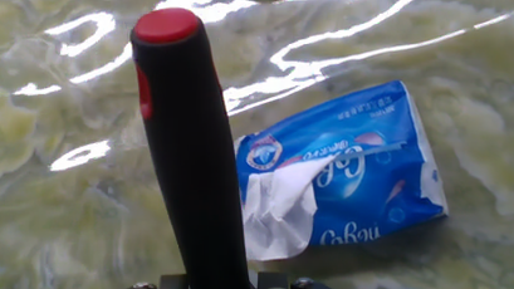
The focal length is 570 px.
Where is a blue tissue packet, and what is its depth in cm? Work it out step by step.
Position in the image: (342, 175)
Opposite edges: (306, 109), (353, 243)
Size in pixels = √((353 − 306)² + (243 − 109)²) = 142 px
Actual size ≈ 10.7 cm
Distance from the camera = focal length × actual size ÷ size in pixels = 570 × 10.7 ÷ 142 = 43.0 cm
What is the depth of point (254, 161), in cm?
44.4
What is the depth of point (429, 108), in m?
0.43
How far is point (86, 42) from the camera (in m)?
0.62
